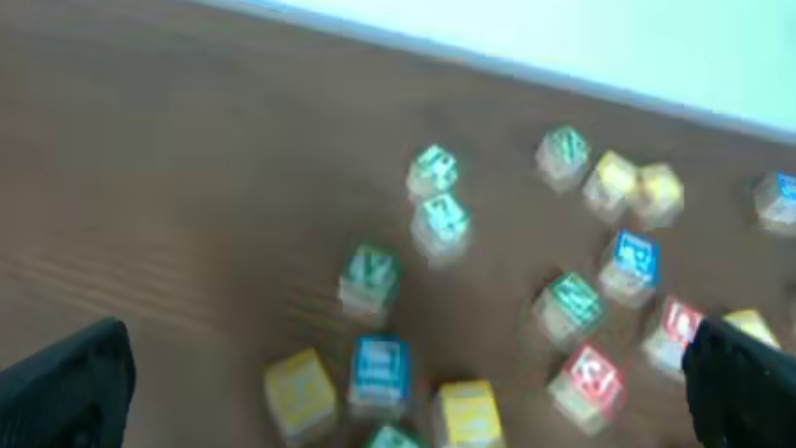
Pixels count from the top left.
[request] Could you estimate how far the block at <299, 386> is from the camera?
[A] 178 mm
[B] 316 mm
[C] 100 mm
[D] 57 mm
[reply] [B]
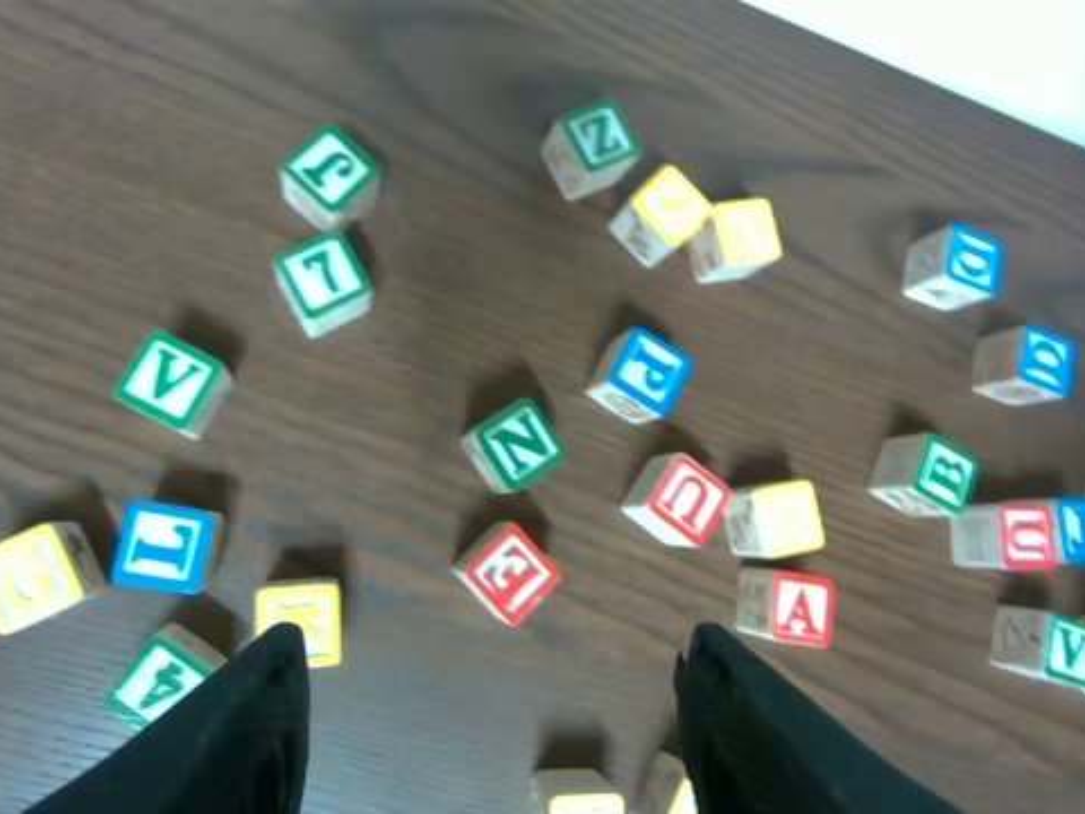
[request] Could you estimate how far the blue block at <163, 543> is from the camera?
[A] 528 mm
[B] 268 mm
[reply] [B]
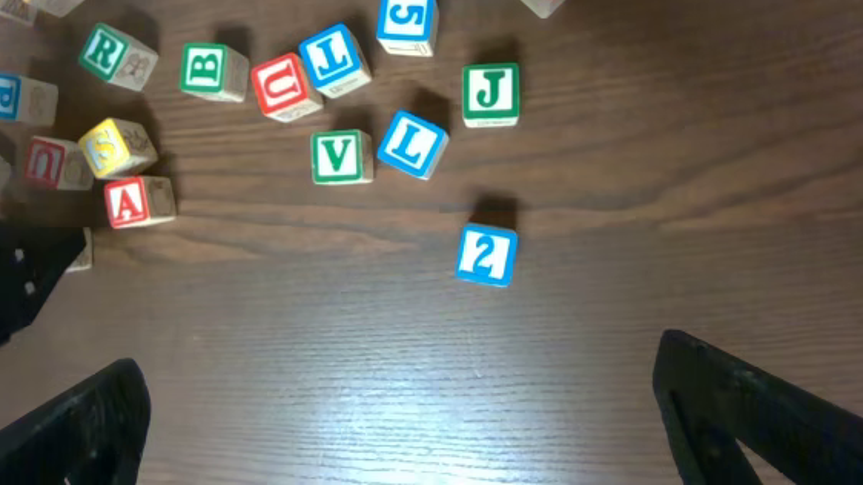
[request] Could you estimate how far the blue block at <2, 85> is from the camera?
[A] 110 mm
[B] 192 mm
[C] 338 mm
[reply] [C]
